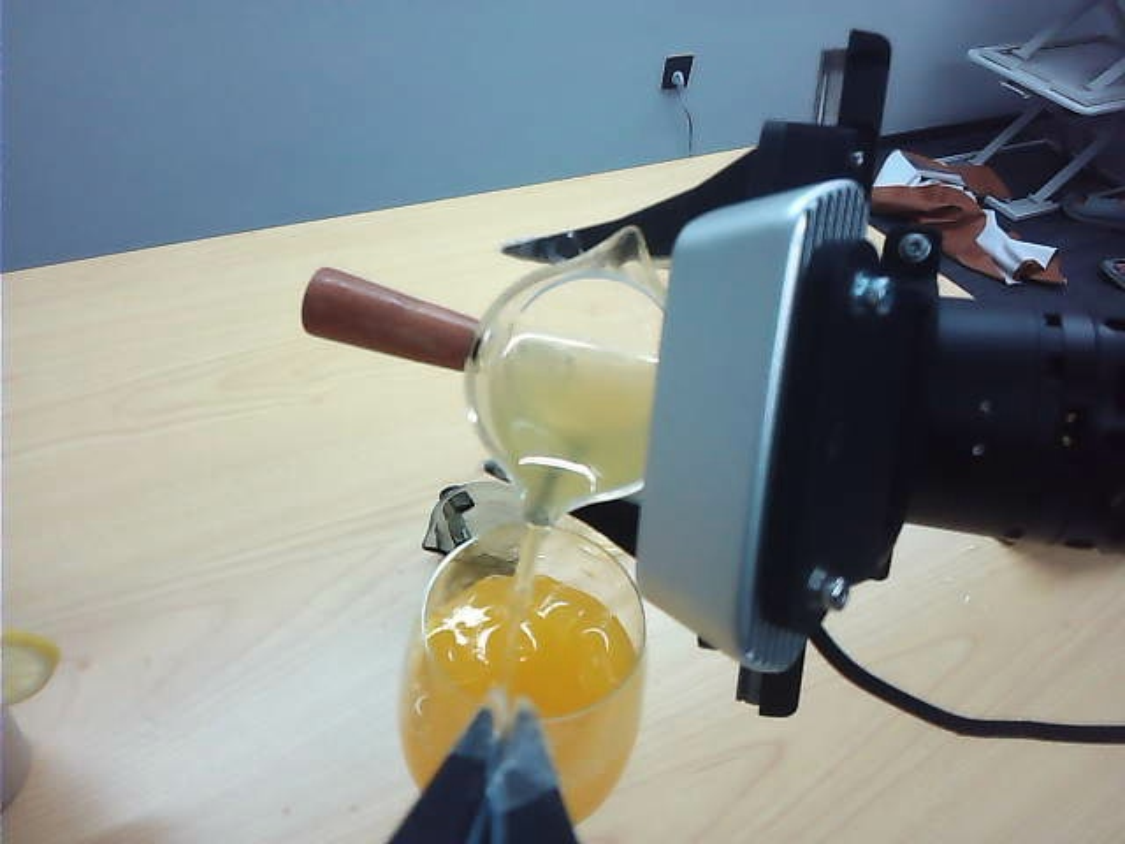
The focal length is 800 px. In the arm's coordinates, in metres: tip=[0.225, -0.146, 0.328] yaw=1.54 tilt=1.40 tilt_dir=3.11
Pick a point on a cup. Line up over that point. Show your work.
Cup: at (568, 378)
Going straight down, the gripper lands: below the picture
Offset right in the picture ~ 0.007 m
Offset up in the picture ~ 0.111 m
Picture right, in the arm's axes = (cos(yaw), sin(yaw)) = (cos(1.54), sin(1.54)) = (0.031, 1.000)
Picture up, in the arm's axes = (-sin(yaw), cos(yaw)) = (-1.000, 0.031)
Move = offset right * picture right + offset up * picture up = 0.007 * (0.031, 1.000) + 0.111 * (-1.000, 0.031) = (-0.111, 0.010) m
Target = tip + move = (0.225, -0.146) + (-0.111, 0.010) = (0.114, -0.136) m
Distance to move = sqrt((-0.111)**2 + 0.010**2) = 0.111 m
Lined up to begin with (within 0.02 m)? 0.111 >= 0.02, so no
